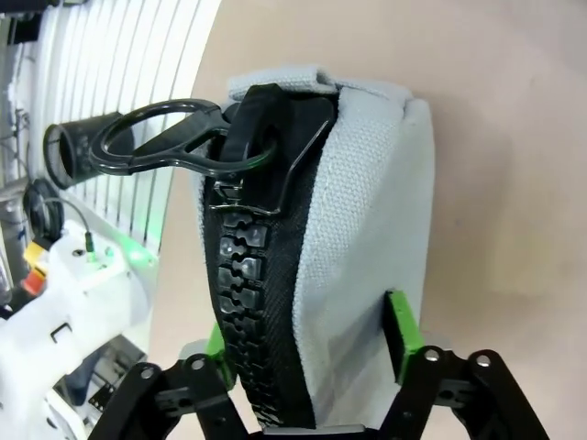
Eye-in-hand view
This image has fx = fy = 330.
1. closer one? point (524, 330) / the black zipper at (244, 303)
the black zipper at (244, 303)
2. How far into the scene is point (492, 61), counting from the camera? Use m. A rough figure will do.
Point (492, 61) sits about 0.11 meters away.
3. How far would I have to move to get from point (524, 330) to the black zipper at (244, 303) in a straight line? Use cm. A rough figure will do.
About 16 centimeters.
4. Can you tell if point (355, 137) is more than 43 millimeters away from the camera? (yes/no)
yes
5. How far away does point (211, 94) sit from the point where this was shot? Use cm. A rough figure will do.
It's about 17 centimeters away.
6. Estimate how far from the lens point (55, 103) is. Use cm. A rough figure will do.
Maybe 43 centimeters.
